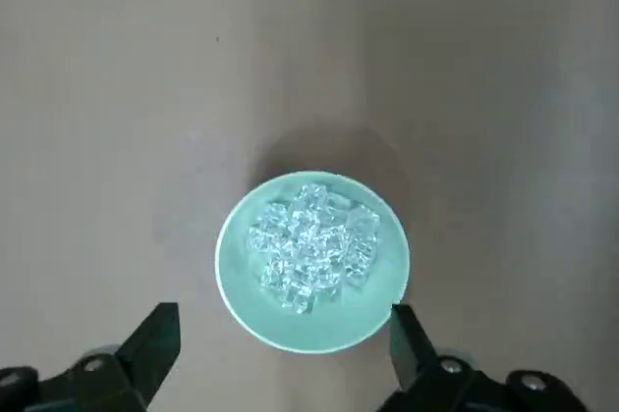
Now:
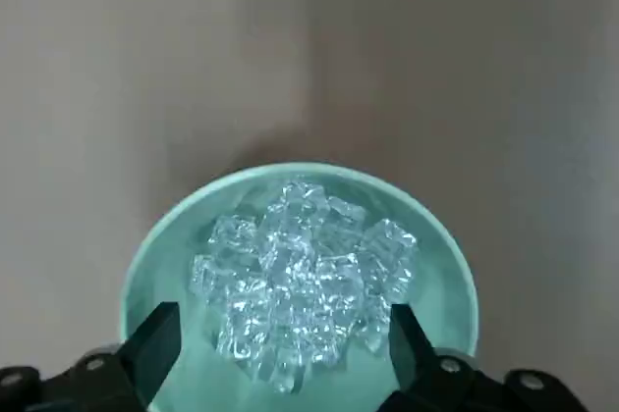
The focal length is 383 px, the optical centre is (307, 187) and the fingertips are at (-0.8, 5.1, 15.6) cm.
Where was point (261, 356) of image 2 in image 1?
[287, 289]
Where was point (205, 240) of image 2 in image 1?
[257, 216]
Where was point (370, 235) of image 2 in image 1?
[353, 214]
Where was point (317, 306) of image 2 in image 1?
[321, 257]
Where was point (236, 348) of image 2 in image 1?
[272, 284]
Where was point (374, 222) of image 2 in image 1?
[355, 206]
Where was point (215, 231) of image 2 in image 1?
[263, 211]
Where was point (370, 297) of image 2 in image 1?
[353, 252]
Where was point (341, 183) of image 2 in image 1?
[335, 184]
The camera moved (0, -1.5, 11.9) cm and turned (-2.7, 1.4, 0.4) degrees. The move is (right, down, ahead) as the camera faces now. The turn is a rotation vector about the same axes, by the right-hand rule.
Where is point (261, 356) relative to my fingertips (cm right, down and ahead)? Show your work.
Same point in image 1: (287, 289)
Lens distortion: small
Without the rotation = (287, 289) rotated by (2.7, -1.4, -0.4) degrees = (279, 270)
Disparity in y = 270 - 356 = -86 px
Pixels from centre = 270 - 187 = 83 px
Depth = (focal length * move down - pixels from centre * move ahead) / disparity = (383 * (-1.5) - 83 * 11.9) / (-86) = (-574.5 - 987.7) / (-86) = -1562.2 / (-86) = 18.2 cm
Right of the camera = (x - centre x) * depth / focal length = (261 - 307) * 18.2 / 383 = -2.2 cm
Down from the camera = (y - centre y) * depth / focal length = (356 - 187) * 18.2 / 383 = 8.0 cm
Offset = (right, down, depth) - fingertips = (-2.2, 8.0, 18.2) - (-0.8, 5.1, 15.6) = (-1.4, 2.9, 2.6) cm
Between the fingers? no
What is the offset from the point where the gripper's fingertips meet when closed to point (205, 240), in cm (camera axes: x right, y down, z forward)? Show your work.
Same point in image 1: (257, 216)
Lens distortion: small
Without the rotation = (257, 216) rotated by (2.7, -1.4, -0.4) degrees = (248, 198)
Disparity in x = 248 - 205 = 43 px
Pixels from centre = 248 - 307 = -59 px
Depth = (focal length * move right - pixels from centre * move ahead) / disparity = (383 * 0 - (-59) * 11.9) / 43 = (0 - (-702.1)) / 43 = 702.1 / 43 = 16.3 cm
Right of the camera = (x - centre x) * depth / focal length = (205 - 307) * 16.3 / 383 = -4.3 cm
Down from the camera = (y - centre y) * depth / focal length = (240 - 187) * 16.3 / 383 = 2.3 cm
Offset = (right, down, depth) - fingertips = (-4.3, 2.3, 16.3) - (-0.8, 5.1, 15.6) = (-3.5, -2.8, 0.7) cm
Between the fingers? no
